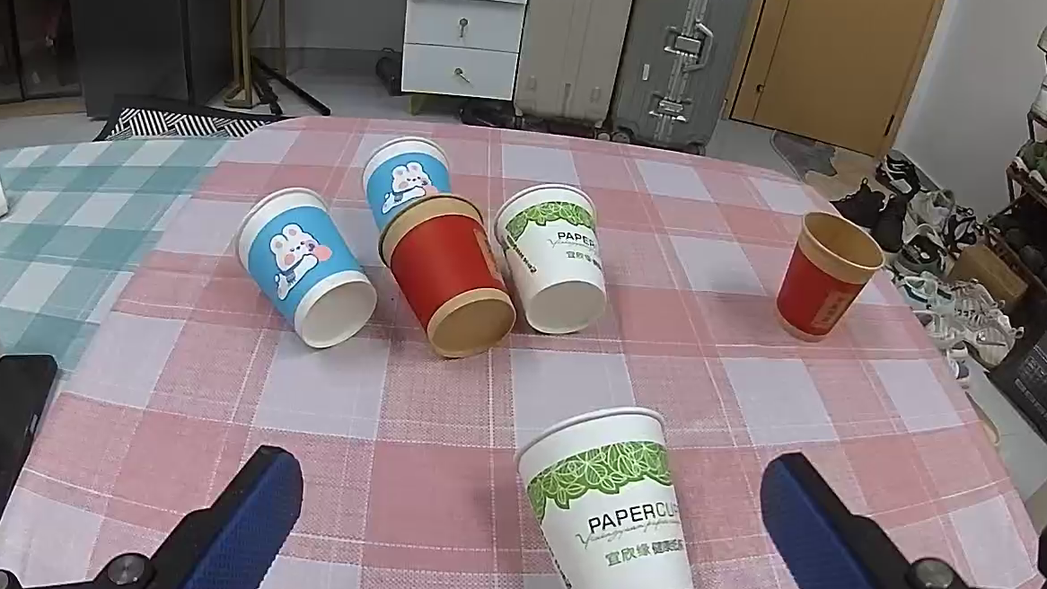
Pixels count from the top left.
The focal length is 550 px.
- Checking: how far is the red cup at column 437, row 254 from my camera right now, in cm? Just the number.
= 33
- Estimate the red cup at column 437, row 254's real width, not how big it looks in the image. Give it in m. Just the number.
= 0.06
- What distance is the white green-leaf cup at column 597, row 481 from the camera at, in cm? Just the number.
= 22
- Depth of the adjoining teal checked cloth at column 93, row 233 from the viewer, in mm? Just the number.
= 504
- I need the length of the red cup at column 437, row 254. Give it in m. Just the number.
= 0.10
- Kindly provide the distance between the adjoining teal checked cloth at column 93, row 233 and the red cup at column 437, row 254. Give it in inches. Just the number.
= 20
